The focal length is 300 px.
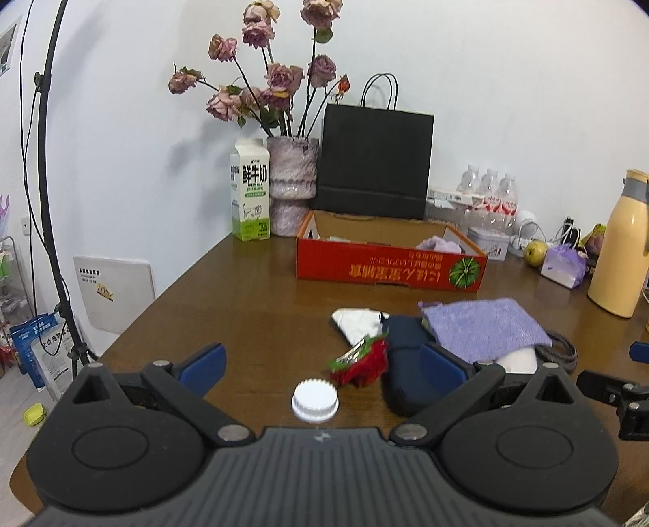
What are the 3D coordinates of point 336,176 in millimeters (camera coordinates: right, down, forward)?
(30, -214, 670)

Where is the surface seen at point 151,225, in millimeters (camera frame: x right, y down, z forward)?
(-552, -143, 855)

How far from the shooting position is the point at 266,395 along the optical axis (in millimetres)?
261

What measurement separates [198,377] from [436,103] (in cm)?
82.7

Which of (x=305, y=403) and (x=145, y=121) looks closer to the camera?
(x=305, y=403)

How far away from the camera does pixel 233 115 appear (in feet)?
1.83

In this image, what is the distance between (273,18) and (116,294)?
1.04 m

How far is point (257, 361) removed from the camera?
306mm

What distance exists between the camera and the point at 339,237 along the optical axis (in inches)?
27.55

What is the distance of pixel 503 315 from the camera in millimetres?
296

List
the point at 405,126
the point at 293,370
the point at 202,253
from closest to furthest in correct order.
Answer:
the point at 293,370 < the point at 405,126 < the point at 202,253

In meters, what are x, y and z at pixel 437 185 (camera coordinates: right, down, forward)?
(0.312, -0.230, 0.763)

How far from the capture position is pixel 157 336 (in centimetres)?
32.5

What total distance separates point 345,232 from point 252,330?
0.40m

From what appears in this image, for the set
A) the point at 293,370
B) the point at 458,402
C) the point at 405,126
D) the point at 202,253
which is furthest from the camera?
the point at 202,253

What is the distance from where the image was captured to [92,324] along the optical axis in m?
1.03

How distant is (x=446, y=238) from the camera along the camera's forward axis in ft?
2.16

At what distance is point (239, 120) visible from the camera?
57.5 centimetres

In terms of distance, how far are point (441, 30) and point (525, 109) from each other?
33.4cm

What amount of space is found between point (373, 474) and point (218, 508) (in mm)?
29

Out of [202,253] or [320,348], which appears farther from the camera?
[202,253]

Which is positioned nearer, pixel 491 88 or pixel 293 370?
pixel 293 370

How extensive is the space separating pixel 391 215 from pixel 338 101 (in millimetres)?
332
